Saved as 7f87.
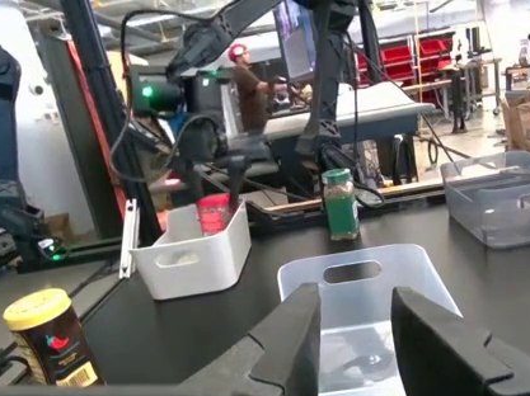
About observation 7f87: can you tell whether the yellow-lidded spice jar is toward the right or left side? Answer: left
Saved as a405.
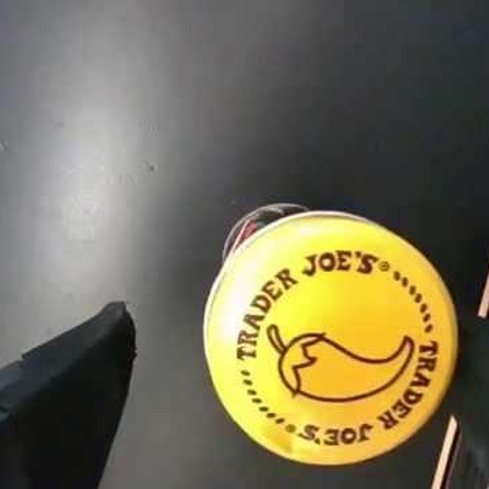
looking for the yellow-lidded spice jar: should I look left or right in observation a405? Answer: right
